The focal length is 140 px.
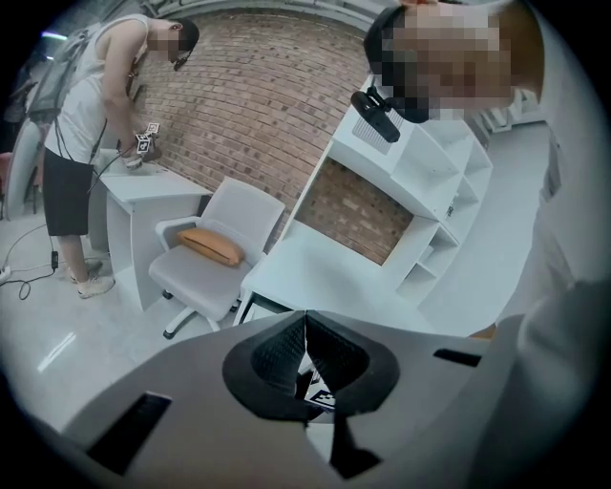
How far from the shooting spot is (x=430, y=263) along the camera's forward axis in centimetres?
78.6

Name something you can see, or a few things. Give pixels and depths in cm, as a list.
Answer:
- orange cushion (212, 245): 69.9 cm
- grey office chair (215, 278): 64.6 cm

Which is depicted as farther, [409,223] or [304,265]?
[409,223]

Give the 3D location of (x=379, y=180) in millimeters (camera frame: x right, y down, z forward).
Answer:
(397, -323, 677)

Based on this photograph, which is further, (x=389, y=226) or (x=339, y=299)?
(x=389, y=226)

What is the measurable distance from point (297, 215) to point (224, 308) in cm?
66.2

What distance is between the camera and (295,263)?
537 mm

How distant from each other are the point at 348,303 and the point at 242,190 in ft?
2.74

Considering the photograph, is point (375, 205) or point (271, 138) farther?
point (375, 205)

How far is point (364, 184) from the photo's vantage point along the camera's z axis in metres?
0.84

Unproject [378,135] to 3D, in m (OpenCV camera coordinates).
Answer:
(0.313, -0.451, 0.487)

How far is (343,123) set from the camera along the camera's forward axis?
47.8 cm

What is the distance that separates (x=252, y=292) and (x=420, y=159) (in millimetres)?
1115

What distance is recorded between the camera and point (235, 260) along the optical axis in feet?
2.35

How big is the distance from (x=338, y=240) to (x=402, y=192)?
0.49m

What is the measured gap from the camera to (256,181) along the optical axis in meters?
0.85

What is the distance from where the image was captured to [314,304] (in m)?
0.38

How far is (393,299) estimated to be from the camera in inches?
26.84
